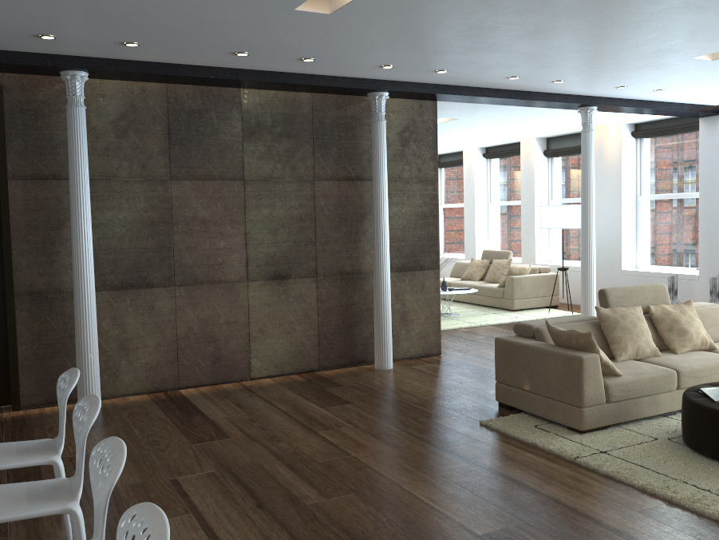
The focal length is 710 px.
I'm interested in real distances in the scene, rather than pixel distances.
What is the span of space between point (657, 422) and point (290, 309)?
143 inches

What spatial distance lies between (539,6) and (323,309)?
384 centimetres

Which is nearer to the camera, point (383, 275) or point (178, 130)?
point (178, 130)

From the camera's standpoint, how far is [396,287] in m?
7.85

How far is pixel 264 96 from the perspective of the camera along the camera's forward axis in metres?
7.03

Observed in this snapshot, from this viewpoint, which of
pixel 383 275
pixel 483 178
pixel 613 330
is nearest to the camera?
pixel 613 330

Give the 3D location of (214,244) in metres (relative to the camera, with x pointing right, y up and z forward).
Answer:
(-1.41, 0.25, 6.89)

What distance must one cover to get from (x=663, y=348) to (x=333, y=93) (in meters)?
4.00

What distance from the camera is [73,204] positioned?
19.8 ft

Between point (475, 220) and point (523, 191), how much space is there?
163 centimetres

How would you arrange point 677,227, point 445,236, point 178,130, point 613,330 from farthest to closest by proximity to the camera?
1. point 445,236
2. point 677,227
3. point 178,130
4. point 613,330

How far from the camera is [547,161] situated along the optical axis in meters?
13.1

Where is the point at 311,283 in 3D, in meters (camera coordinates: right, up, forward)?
(-0.50, -0.14, 7.38)

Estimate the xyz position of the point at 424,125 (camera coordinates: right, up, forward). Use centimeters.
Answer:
(73, 162, 790)

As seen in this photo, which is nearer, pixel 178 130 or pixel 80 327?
pixel 80 327

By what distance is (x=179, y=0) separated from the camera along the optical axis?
14.5 ft

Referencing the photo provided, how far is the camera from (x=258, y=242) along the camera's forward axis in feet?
23.3

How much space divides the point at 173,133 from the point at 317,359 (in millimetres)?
2697

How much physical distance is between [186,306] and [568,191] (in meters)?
8.29

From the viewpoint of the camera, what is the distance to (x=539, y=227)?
13.1 metres

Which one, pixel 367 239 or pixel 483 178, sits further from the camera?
pixel 483 178

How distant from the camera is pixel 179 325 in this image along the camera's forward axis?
678cm

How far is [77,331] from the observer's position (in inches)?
241
